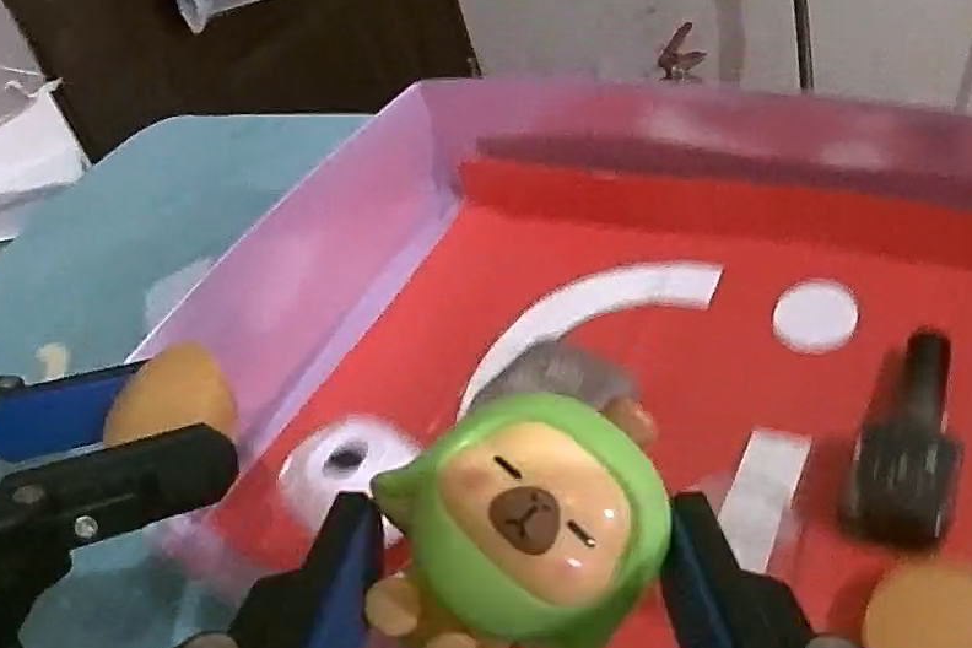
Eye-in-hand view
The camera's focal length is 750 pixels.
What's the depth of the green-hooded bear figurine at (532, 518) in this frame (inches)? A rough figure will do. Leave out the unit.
4
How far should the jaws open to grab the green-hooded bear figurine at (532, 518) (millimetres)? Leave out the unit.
39
